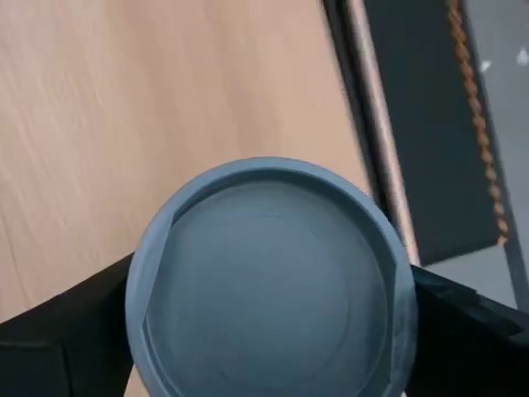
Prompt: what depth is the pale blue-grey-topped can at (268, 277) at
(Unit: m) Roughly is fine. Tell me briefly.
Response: It's about 0.09 metres away.

